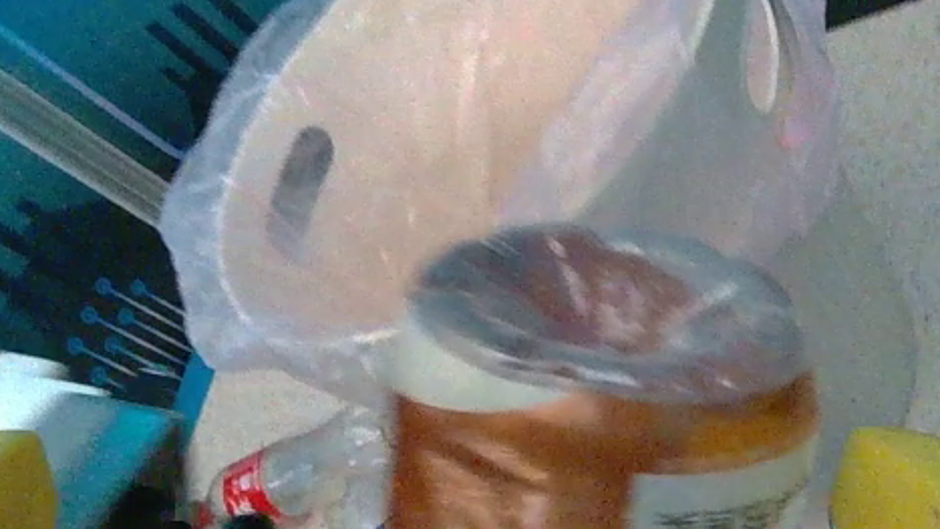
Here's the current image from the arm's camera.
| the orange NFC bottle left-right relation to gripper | Right. |
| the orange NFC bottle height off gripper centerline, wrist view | 0.9 centimeters up. |
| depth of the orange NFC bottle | 9.1 centimeters. |
